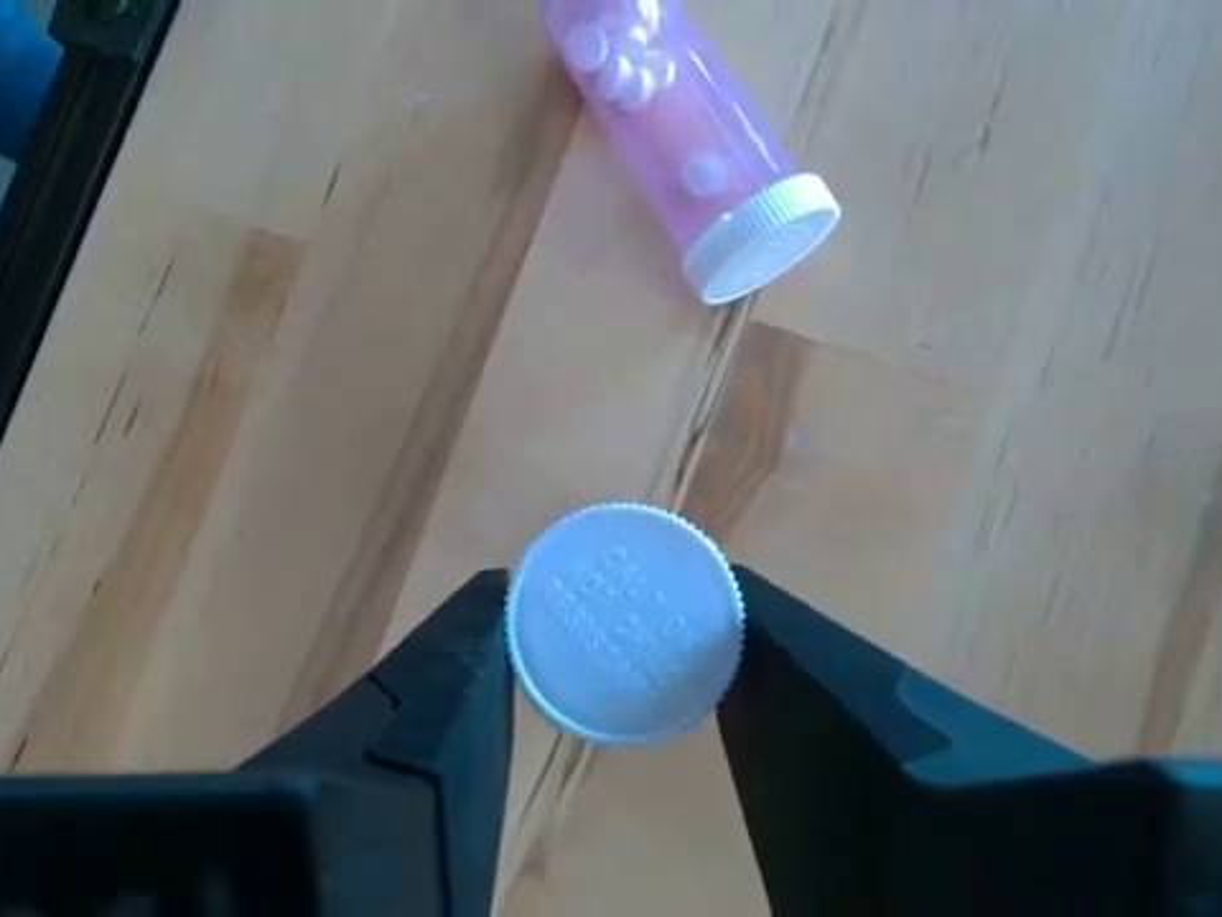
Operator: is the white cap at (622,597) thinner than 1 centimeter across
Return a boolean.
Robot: False
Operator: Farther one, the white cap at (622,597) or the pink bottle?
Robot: The pink bottle.
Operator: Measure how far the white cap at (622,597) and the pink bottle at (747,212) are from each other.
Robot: 7.3 centimeters.
